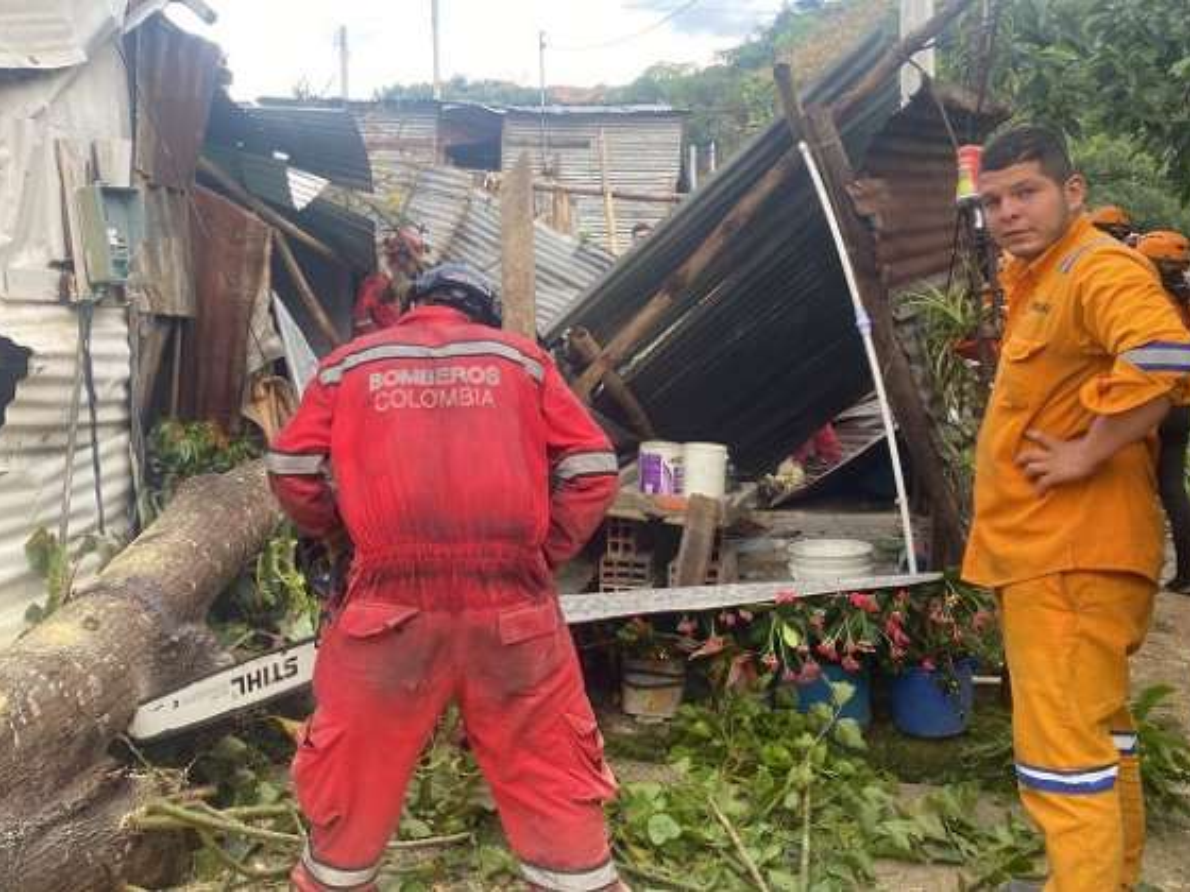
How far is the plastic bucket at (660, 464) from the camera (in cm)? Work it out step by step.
Endpoints: (661, 440), (661, 495)
True size ~ 25.2 cm
Apparent size = 495 - 440 = 55 px
Focal length ~ 1120 px
Distance = focal length * true size / apparent size = 1120 * 25.2 / 55 = 513.2 cm
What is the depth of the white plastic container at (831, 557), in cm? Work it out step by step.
Endpoints: (787, 559), (874, 559)
True size ~ 37.1 cm
Apparent size = 874 - 787 = 87 px
Distance = focal length * true size / apparent size = 1120 * 37.1 / 87 = 477.6 cm
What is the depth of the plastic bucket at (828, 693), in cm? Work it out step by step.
Endpoints: (793, 696), (870, 696)
True size ~ 31.0 cm
Apparent size = 870 - 793 = 77 px
Distance = focal length * true size / apparent size = 1120 * 31.0 / 77 = 450.9 cm
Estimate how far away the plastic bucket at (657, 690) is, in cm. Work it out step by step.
Endpoints: (620, 688), (684, 688)
True size ~ 27.3 cm
Apparent size = 684 - 620 = 64 px
Distance = focal length * true size / apparent size = 1120 * 27.3 / 64 = 477.8 cm
